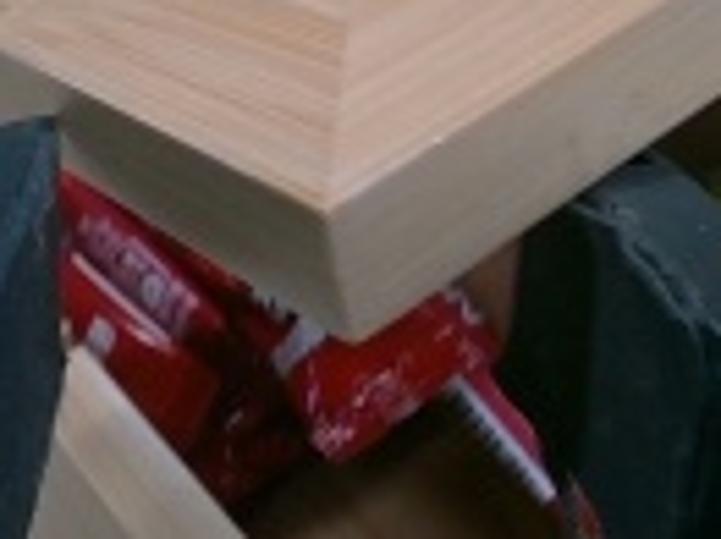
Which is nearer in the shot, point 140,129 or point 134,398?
point 140,129

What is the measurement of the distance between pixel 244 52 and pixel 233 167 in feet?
0.051

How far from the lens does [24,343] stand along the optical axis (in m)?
0.082

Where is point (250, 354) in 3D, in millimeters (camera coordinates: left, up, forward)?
(17, -13, 183)

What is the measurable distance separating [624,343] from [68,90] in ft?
0.168

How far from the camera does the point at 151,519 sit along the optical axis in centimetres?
15.8

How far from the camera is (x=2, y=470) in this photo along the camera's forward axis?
0.252 feet

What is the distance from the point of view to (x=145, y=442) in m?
0.164

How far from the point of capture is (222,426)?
0.189m

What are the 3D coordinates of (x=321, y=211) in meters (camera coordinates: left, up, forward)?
(0.003, 0.004, 0.080)

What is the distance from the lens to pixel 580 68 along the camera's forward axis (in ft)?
0.288

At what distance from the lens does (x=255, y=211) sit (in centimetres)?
8.7

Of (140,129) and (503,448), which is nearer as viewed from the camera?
(140,129)

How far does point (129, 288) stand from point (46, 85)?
86 millimetres

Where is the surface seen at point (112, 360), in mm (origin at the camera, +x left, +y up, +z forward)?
(39, -14, 186)

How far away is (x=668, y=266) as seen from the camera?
80mm

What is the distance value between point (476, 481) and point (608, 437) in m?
0.162

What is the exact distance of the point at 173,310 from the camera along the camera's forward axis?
18.6 centimetres
